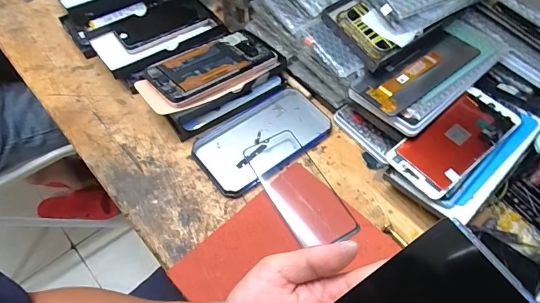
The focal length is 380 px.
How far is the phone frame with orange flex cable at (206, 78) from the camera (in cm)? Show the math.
Edges: (143, 98), (268, 46)
Real size ≈ 18.3 cm
Size in the image = √((268 - 143)² + (98 - 46)²) = 135 px
Depth = focal length × real size / size in the image = 380 × 18.3 / 135 = 51.5 cm
